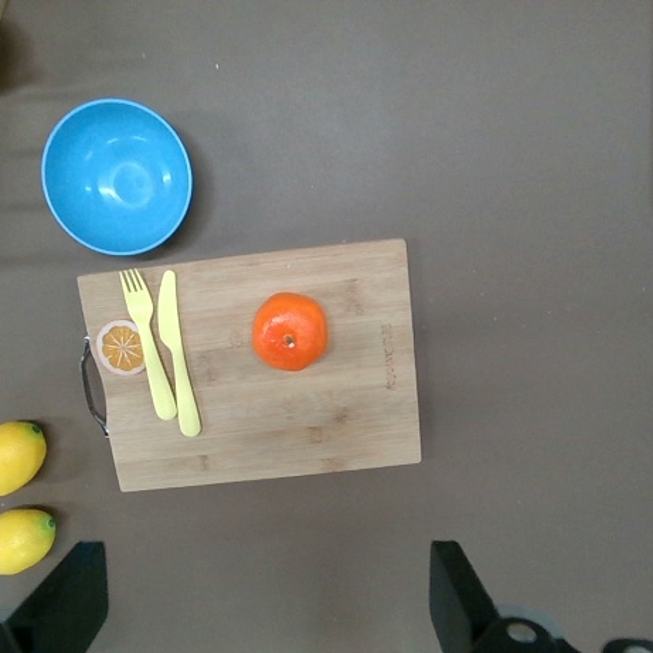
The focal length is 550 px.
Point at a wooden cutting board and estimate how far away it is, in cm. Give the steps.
Pixel: (339, 414)
Endpoints: (102, 382), (412, 350)
Size in the image = √((412 − 102)² + (382 − 350)²) = 312 px
Real size ≈ 32.0 cm
Depth = focal length × real size / size in the image = 550 × 32.0 / 312 = 56.4 cm
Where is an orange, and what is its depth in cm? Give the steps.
Pixel: (289, 325)
Endpoints: (290, 292), (290, 370)
Size in the image = 370 − 292 = 78 px
Real size ≈ 7.3 cm
Depth = focal length × real size / size in the image = 550 × 7.3 / 78 = 51.5 cm
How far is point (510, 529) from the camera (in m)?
0.61
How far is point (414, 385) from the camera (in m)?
0.56
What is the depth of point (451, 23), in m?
0.51
